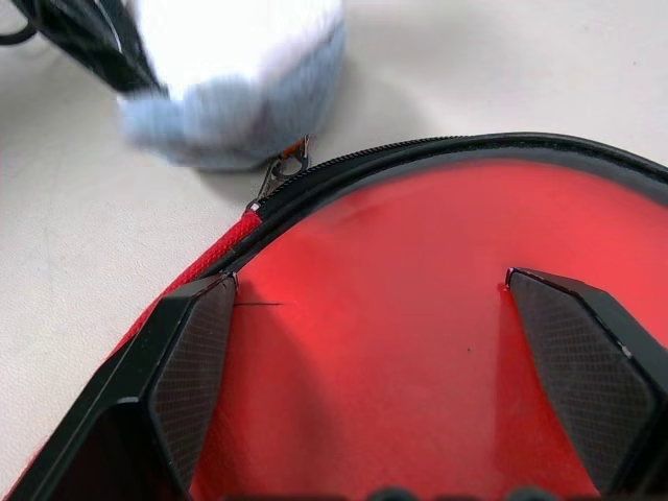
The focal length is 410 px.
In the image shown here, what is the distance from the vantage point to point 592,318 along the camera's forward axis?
0.229 ft

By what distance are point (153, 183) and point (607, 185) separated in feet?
0.472

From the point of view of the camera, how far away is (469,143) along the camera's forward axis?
0.124 m

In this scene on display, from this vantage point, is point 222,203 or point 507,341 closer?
point 507,341

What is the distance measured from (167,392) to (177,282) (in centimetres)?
4.7

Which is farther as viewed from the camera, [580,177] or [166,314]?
[580,177]

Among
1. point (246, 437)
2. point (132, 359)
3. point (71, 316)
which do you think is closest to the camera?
point (132, 359)

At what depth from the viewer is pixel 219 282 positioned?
9.2cm

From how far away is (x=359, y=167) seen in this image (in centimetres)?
11.7

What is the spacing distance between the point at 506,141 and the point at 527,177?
0.053 feet

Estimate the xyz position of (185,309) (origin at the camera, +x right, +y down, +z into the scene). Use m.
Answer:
(-0.026, 0.010, 0.073)

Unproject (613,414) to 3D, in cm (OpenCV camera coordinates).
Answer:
(4.6, 2.6, 6.6)

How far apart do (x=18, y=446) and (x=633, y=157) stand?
18.9cm

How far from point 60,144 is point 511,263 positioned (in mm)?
160

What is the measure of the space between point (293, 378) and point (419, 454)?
0.103 feet

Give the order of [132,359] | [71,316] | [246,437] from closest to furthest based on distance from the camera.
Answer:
[132,359] → [246,437] → [71,316]

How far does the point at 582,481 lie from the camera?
0.277 ft

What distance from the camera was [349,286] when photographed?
0.104m

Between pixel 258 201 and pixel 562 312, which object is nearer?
pixel 562 312

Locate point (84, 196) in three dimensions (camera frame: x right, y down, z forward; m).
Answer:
(-0.084, -0.019, 0.141)

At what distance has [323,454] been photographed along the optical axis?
0.087 metres

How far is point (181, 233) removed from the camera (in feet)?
0.440

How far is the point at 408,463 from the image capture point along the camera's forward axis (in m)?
0.086
